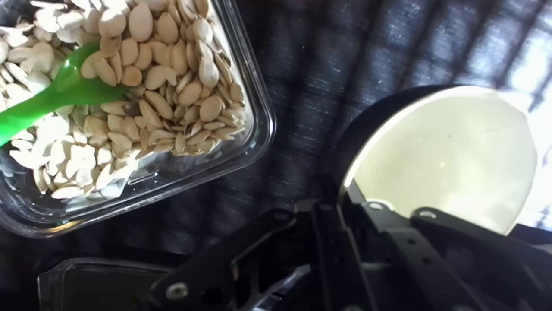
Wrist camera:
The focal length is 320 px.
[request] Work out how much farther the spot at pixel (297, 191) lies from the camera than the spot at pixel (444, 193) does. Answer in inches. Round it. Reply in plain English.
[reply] Approximately 3 inches.
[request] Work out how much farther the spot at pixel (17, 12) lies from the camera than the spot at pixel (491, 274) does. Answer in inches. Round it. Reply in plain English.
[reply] Approximately 3 inches.
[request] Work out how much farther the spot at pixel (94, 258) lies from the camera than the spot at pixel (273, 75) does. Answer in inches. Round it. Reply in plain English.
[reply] Approximately 2 inches.
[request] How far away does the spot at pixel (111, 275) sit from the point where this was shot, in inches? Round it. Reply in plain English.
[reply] 11 inches, roughly.
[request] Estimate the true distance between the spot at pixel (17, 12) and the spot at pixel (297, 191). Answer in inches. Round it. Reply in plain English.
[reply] My estimate is 9 inches.
